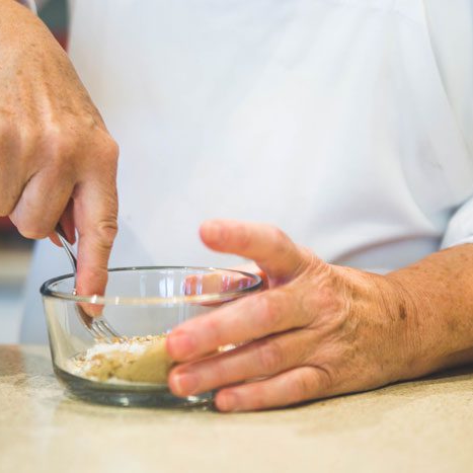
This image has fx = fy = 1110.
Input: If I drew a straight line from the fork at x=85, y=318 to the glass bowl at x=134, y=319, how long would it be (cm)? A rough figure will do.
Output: Around 3 cm.
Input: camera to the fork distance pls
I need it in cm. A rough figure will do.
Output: Around 63 cm.
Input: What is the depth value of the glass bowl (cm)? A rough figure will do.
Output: Around 63 cm.
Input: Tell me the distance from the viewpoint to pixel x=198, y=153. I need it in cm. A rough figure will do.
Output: Around 85 cm.
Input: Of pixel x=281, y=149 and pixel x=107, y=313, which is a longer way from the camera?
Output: Pixel x=281, y=149.
